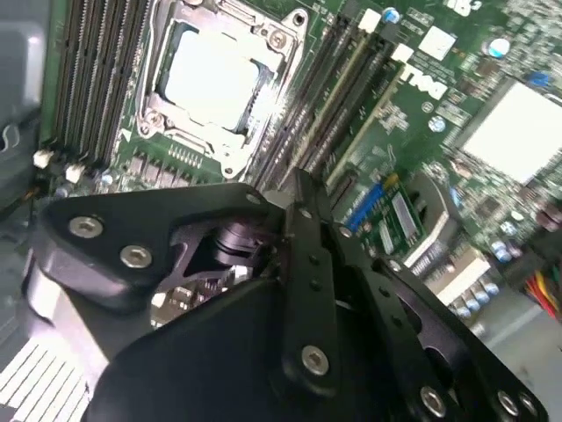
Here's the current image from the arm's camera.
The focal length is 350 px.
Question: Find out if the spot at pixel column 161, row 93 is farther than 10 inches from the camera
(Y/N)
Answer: N

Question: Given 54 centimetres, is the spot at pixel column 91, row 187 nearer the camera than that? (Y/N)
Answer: Y

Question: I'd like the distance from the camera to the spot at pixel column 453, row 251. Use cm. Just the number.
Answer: 23.4

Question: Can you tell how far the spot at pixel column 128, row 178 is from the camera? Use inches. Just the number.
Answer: 9.0

